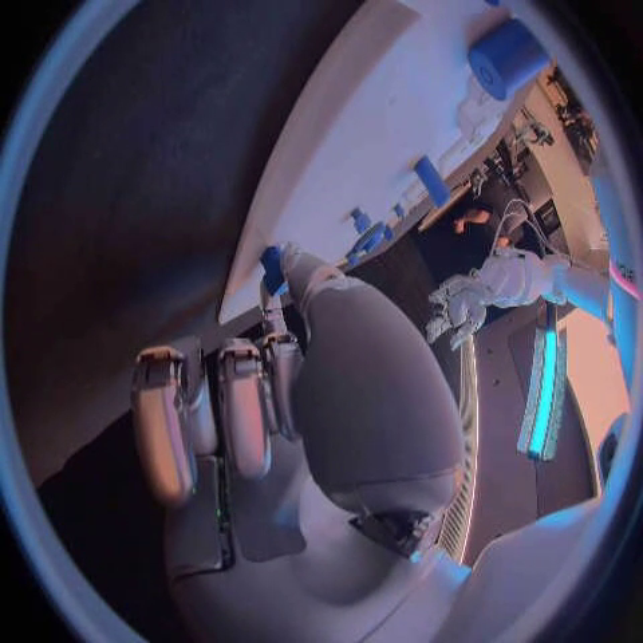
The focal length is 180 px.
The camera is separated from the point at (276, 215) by 0.082 meters.
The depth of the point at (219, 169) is 0.057 meters.
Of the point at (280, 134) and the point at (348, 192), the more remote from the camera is the point at (348, 192).
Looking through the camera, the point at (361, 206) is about 0.137 meters away.
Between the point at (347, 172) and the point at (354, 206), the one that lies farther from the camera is the point at (354, 206).
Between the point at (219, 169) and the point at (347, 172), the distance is 0.064 meters.
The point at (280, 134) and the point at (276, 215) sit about 0.031 meters from each other.
